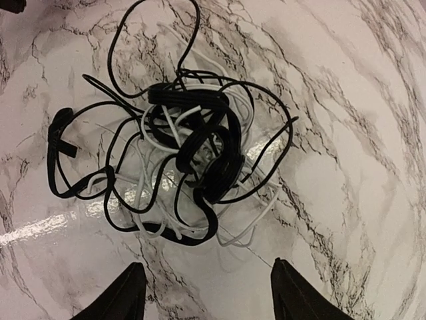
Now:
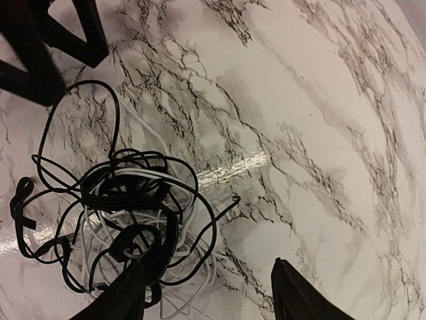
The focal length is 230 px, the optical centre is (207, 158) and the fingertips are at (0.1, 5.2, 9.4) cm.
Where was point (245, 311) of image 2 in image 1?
[297, 250]
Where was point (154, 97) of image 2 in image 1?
[205, 35]
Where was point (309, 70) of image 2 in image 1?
[338, 27]
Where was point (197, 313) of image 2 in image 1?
[249, 253]
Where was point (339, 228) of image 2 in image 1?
[376, 168]
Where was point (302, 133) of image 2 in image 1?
[338, 76]
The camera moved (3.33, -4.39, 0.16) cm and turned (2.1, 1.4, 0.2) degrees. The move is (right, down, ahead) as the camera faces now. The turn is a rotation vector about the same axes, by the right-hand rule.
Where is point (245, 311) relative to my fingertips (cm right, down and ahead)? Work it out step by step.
Match in image 1: (297, 250)
Lens distortion: too large to triangulate
Depth by eye ≈ 14.8 cm
Right of the camera ≈ 2.9 cm
Down from the camera ≈ 11.7 cm
Offset = (right, down, depth) − fingertips = (2.9, 11.7, 14.8) − (0.1, 5.2, 9.4) = (2.8, 6.5, 5.4) cm
Is that point where the fingertips would close? no
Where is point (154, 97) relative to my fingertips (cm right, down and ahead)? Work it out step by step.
Match in image 1: (205, 35)
Lens distortion: too large to triangulate
Depth by eye ≈ 16.1 cm
Right of the camera ≈ -3.9 cm
Down from the camera ≈ -4.4 cm
Offset = (right, down, depth) − fingertips = (-3.9, -4.4, 16.1) − (0.1, 5.2, 9.4) = (-4.0, -9.6, 6.7) cm
Is that point where the fingertips would close? no
